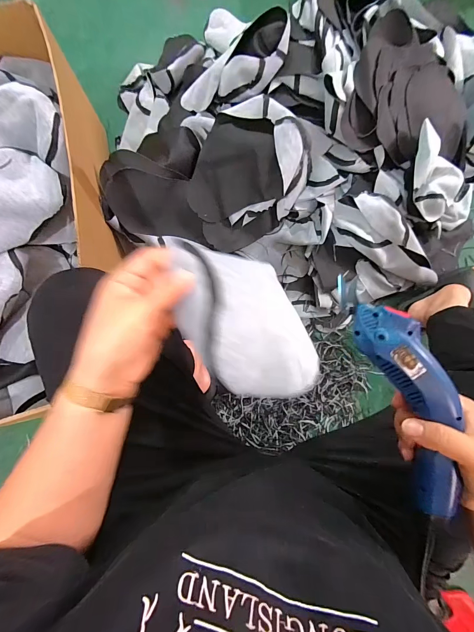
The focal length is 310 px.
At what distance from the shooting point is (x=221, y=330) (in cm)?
27.4

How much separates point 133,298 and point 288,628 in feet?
0.825

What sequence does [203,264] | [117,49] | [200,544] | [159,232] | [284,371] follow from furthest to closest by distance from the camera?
[117,49], [159,232], [284,371], [203,264], [200,544]

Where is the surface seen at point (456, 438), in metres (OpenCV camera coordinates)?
(0.182, 0.101, 0.260)

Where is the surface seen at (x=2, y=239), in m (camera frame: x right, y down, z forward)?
(-0.393, -0.128, 0.525)

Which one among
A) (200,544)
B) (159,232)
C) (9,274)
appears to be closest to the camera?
(200,544)

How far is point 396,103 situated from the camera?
2.141 feet

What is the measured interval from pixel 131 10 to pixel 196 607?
145.3cm

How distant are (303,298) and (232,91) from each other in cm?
46.9

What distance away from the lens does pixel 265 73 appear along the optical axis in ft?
2.026

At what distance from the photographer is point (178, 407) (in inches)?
15.99

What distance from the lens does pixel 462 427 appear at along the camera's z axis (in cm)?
27.3

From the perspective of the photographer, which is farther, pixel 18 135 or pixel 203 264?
pixel 18 135

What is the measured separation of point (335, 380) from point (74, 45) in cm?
126.3

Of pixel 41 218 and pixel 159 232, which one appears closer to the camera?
pixel 41 218

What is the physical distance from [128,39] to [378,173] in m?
0.909

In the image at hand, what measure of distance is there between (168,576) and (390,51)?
86.1cm

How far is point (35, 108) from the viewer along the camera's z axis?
0.534m

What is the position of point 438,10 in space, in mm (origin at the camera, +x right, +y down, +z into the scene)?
(578, -878, 901)

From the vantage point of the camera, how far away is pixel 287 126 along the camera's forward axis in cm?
60.4

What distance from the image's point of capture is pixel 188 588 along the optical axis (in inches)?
7.52

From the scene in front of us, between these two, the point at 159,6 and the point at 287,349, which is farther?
the point at 159,6

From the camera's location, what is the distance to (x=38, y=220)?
0.539 m
